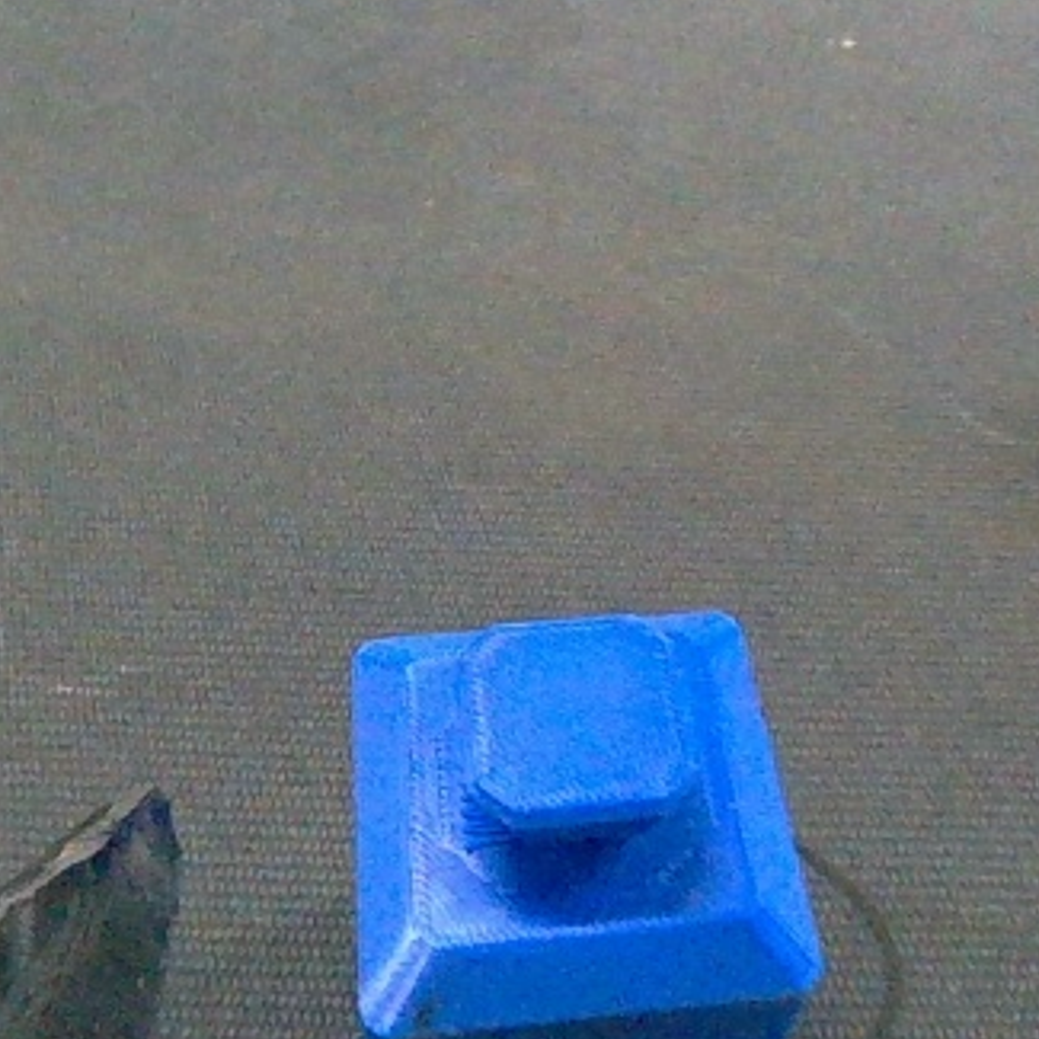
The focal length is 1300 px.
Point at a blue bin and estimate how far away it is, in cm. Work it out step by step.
Location: (589, 935)
Opposite edges: (358, 921), (796, 868)
Size in the image = √((796 - 358)² + (921 - 868)²) = 441 px
True size ≈ 4.3 cm
Depth = focal length × true size / size in the image = 1300 × 4.3 / 441 = 12.7 cm
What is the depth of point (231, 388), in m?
0.273
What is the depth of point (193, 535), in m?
0.247
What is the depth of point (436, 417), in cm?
27.0
